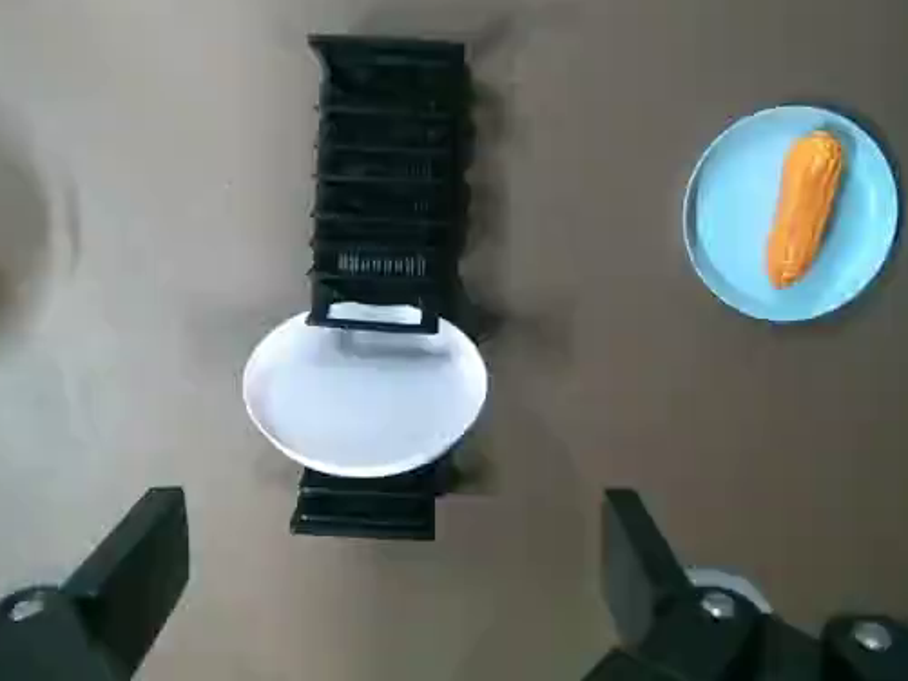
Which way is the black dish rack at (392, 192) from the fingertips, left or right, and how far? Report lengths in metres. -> left by 0.030
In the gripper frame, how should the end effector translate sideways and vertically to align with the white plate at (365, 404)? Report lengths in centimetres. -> left by 4.9, then down by 11.1
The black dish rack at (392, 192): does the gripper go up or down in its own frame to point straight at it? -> up
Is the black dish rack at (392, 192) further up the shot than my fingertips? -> yes
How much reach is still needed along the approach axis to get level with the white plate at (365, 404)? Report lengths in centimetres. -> 37.9
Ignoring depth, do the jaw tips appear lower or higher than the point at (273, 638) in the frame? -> higher
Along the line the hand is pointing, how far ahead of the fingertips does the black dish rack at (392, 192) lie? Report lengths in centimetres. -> 43.1
